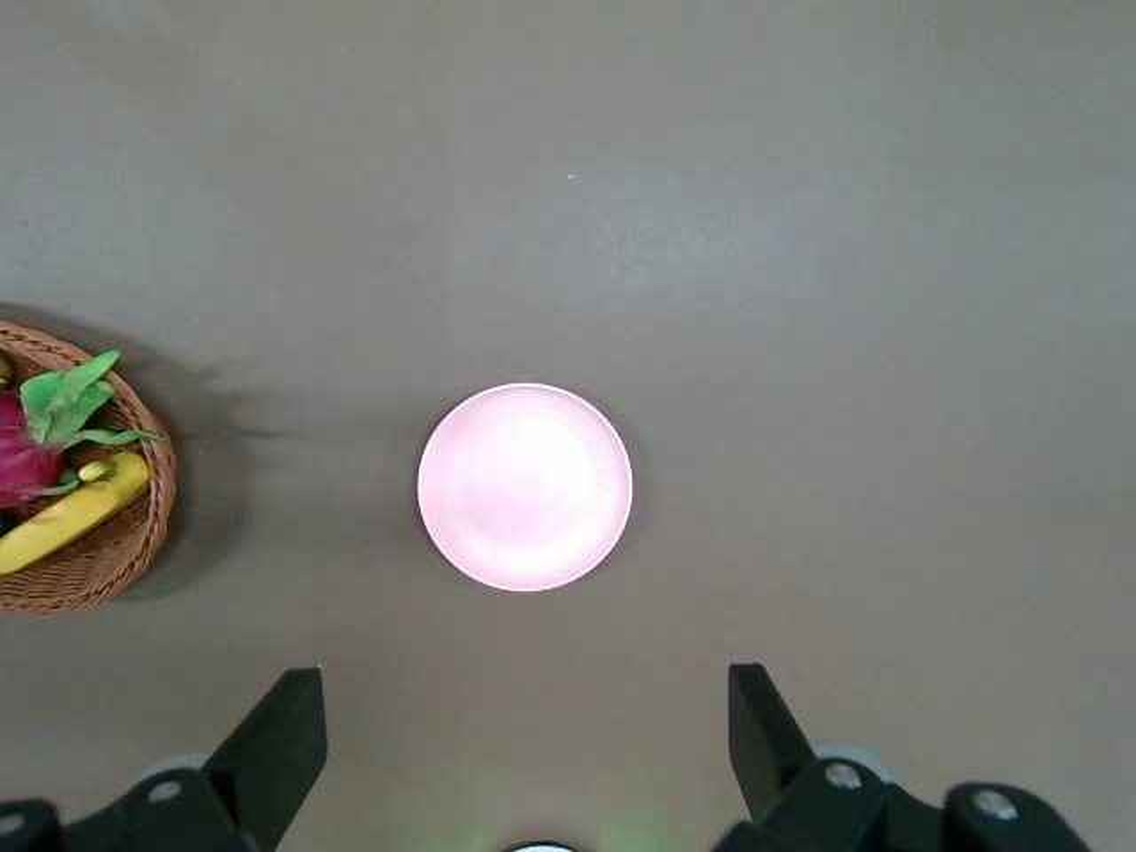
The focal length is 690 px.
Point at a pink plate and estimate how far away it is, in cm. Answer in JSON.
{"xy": [524, 489], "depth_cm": 64.6}
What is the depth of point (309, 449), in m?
0.641
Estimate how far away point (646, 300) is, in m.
0.631
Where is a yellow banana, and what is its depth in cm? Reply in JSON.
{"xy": [63, 524], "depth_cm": 57.7}
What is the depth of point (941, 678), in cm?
70.1
